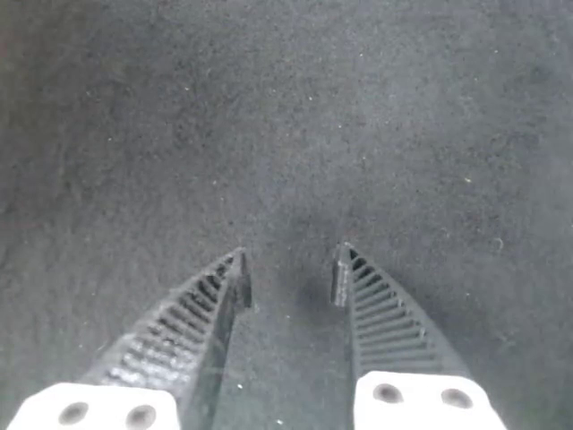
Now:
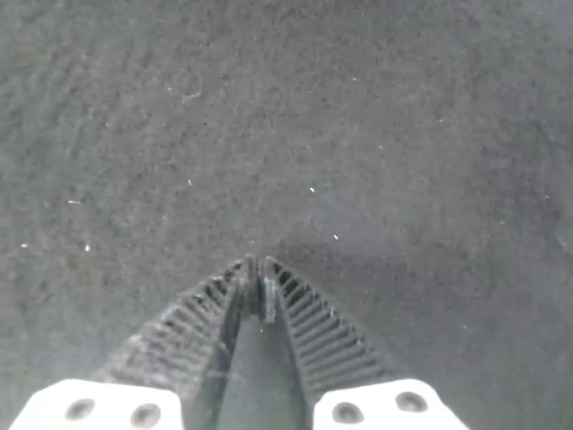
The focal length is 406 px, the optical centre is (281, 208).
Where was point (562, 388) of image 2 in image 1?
out of view
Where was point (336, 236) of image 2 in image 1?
[280, 421]
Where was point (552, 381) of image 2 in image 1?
out of view
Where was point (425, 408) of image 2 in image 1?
on the gripper
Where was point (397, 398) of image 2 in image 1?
on the gripper
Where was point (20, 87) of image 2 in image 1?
out of view
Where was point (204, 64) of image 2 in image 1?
[107, 307]
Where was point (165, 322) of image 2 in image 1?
on the gripper
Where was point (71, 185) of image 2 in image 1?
out of view
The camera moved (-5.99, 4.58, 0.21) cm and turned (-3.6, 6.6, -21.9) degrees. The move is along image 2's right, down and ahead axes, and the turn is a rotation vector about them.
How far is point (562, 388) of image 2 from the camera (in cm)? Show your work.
Same point in image 1: out of view, so can't triangulate
Depth ≈ 14.1 cm
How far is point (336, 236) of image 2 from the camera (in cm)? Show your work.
Same point in image 1: (280, 421)
Lens distortion: small
Without the rotation = (280, 421) rotated by (3.6, -6.6, 21.9) degrees = (161, 369)
Shift in x = 161 - 336 = -175 px
Pixels from centre = 161 - 281 = -120 px
Depth = (focal length · move right - pixels from centre · move ahead) / shift = (406 · (-5.99) - (-120) · 0.21) / (-175) = (-2431.94 - (-25.2)) / (-175) = -2406.74 / (-175) = 13.8 cm
